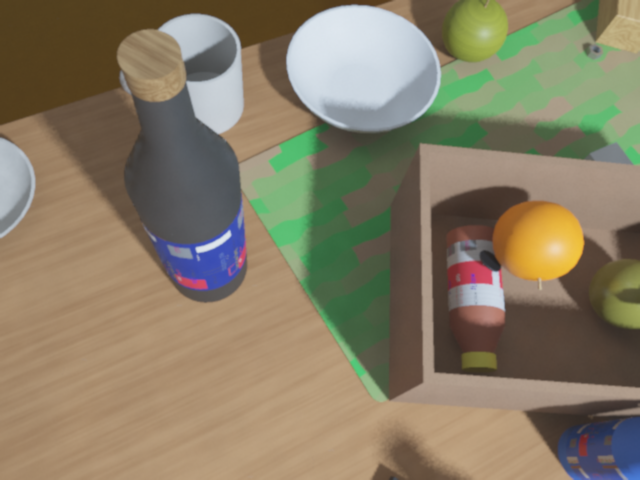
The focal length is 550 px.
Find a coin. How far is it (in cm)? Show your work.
Location: (490, 261)
Opposite edges: (481, 252), (499, 270)
Apparent size = sqrt((499 - 481)**2 + (270 - 252)**2) = 25 px
Real size ~ 2.3 cm
Distance = focal length * real size / apparent size = 550 * 2.3 / 25 = 50.6 cm
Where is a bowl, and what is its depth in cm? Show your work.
Location: (363, 69)
Opposite edges: (288, 69), (439, 69)
Apparent size = 439 - 288 = 151 px
Real size ~ 16.5 cm
Distance = focal length * real size / apparent size = 550 * 16.5 / 151 = 60.1 cm
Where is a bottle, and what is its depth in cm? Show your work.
Location: (182, 174)
Opposite edges: (127, 191), (226, 142)
Apparent size = sqrt((226 - 127)**2 + (191 - 142)**2) = 110 px
Real size ~ 7.1 cm
Distance = focal length * real size / apparent size = 550 * 7.1 / 110 = 35.5 cm
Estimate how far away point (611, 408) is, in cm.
46.5
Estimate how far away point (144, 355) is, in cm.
50.5
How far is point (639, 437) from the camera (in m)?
0.41
